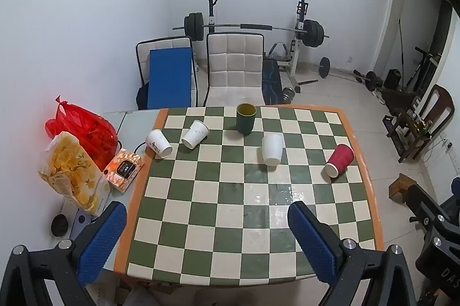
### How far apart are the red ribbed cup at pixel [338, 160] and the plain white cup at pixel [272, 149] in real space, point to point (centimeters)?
Somewhere around 24.8cm.

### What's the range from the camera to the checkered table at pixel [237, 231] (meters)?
About 0.517m.

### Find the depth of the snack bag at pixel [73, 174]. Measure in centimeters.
About 44.0cm from the camera.

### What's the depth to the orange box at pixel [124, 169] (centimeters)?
61.0cm, roughly.

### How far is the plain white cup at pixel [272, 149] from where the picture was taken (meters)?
It's roughly 0.613m from the lens.

